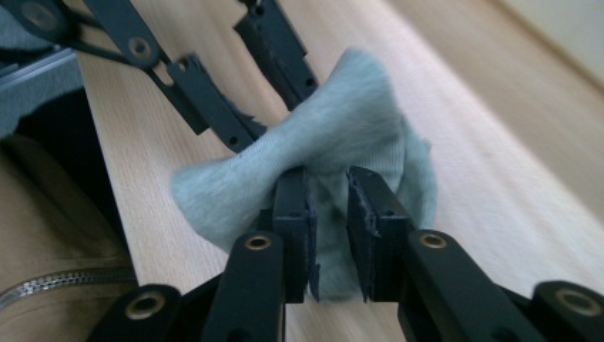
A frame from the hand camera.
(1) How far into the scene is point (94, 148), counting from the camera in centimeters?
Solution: The estimated depth of point (94, 148) from the camera is 23.5 centimetres.
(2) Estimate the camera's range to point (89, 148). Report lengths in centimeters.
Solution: The photo places point (89, 148) at a depth of 23.5 centimetres.
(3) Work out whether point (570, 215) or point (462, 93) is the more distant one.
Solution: In terms of distance to the camera, between point (570, 215) and point (462, 93) the larger belongs to point (462, 93).
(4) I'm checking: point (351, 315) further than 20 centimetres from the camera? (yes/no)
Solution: No.
